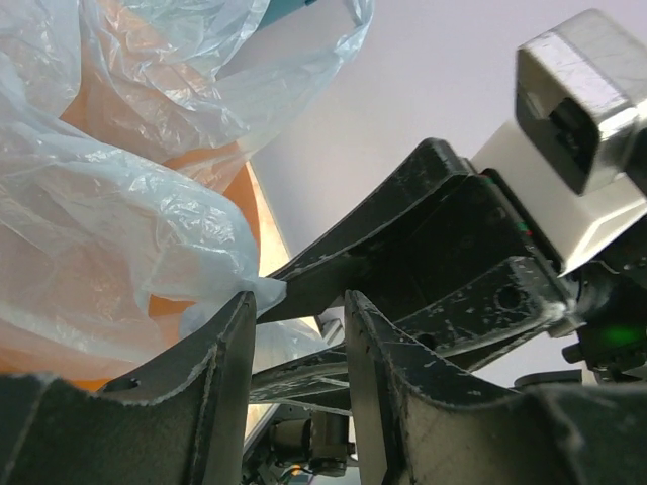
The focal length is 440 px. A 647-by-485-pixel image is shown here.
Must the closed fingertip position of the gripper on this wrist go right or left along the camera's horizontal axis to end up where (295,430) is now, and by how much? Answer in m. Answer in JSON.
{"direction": "left", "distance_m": 0.031}

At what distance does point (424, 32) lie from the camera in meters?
0.679

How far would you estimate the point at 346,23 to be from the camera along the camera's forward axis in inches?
28.24

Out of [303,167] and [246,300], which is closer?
[246,300]

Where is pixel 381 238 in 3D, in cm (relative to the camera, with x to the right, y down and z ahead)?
(2.4, -0.1, 18.2)

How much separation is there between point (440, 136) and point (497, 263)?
0.599 metres

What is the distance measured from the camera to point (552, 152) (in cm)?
15.2

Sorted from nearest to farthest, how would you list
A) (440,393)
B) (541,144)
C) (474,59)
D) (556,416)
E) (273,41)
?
1. (556,416)
2. (440,393)
3. (541,144)
4. (474,59)
5. (273,41)

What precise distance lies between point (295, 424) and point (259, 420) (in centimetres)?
5.7

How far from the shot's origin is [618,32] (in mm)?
127

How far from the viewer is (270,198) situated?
0.870 metres

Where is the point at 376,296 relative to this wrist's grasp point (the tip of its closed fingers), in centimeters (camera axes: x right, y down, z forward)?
(3.3, 0.6, 5.7)

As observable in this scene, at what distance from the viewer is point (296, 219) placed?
86.3cm

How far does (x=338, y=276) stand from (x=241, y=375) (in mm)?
91

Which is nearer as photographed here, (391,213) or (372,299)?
(391,213)

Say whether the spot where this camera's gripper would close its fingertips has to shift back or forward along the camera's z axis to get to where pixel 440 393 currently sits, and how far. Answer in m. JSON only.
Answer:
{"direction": "back", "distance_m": 0.081}

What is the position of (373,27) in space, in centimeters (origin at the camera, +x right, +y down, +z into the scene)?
(7.9, -34.4, 70.2)

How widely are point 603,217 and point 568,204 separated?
0.011 m

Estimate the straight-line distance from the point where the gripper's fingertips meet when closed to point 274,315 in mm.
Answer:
50

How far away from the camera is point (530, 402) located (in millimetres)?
35

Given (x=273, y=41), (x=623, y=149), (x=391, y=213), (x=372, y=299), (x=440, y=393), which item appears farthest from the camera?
(x=273, y=41)

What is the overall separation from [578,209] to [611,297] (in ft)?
0.367

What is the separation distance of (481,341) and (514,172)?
2.58 inches

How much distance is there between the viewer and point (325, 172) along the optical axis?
811 mm

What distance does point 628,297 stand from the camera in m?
0.232

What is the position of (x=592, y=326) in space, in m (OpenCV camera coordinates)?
(0.147, 0.046, 0.246)

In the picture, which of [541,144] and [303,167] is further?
[303,167]
